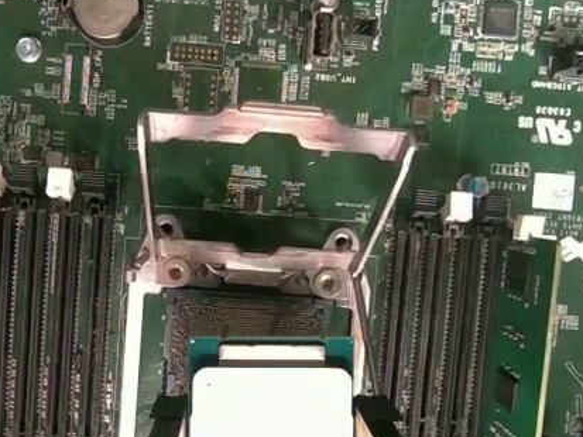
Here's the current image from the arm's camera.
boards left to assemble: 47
### How far is the green board @ (452, 69) to the socket @ (240, 315)? Measure in inches. Leave out the unit.
4

### How far is the spot at (443, 399) from where the picture was taken? Measure in inches. Leave out the unit.
7

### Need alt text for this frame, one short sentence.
A gripper holds a processor over an open socket on a green motherboard.

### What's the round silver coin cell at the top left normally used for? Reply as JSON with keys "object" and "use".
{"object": "coin cell battery", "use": "keeps the clock and BIOS settings powered when the main power is off"}

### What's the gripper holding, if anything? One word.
CPU

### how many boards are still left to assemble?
There are 47 boards left to assemble.

